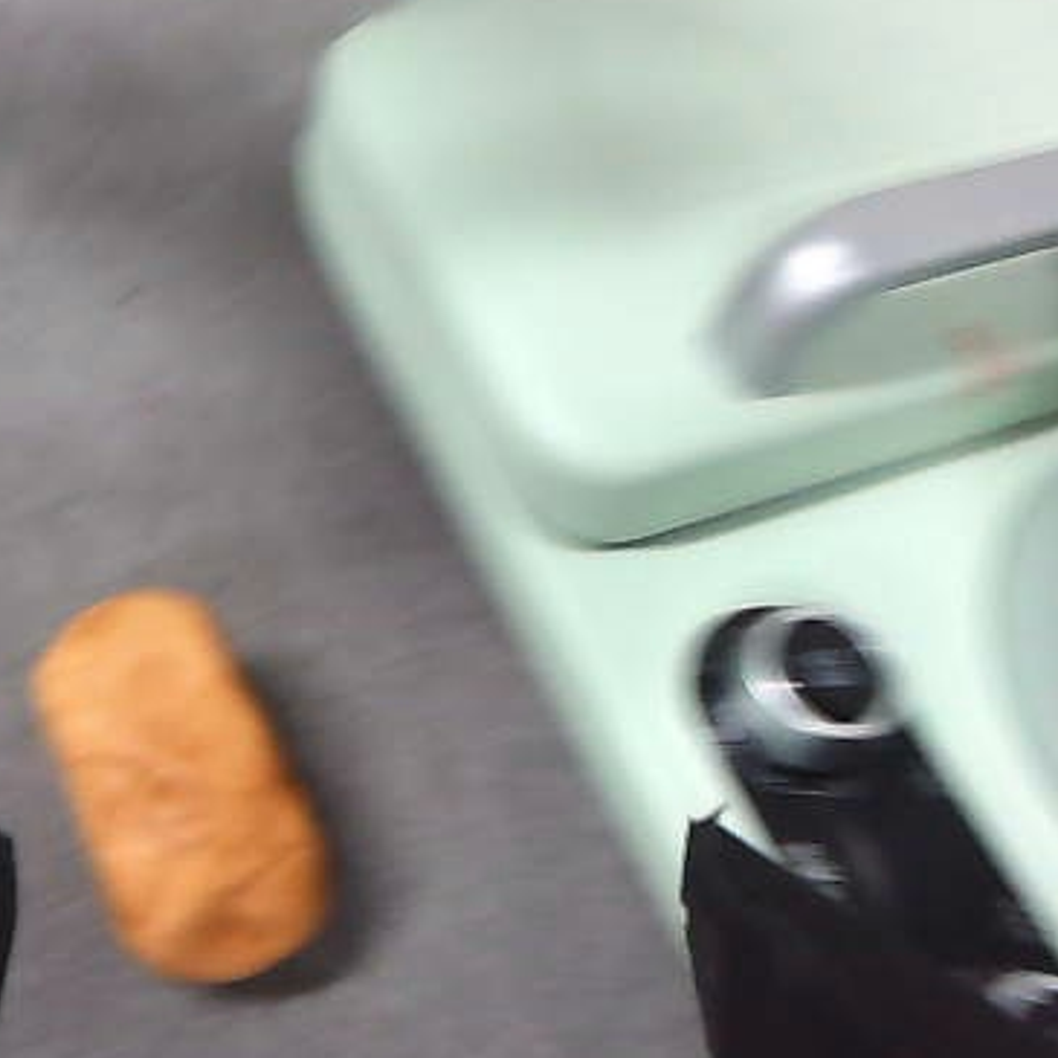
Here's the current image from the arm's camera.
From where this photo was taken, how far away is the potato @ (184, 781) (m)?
0.293 m.

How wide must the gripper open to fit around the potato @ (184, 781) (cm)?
5.0 cm.

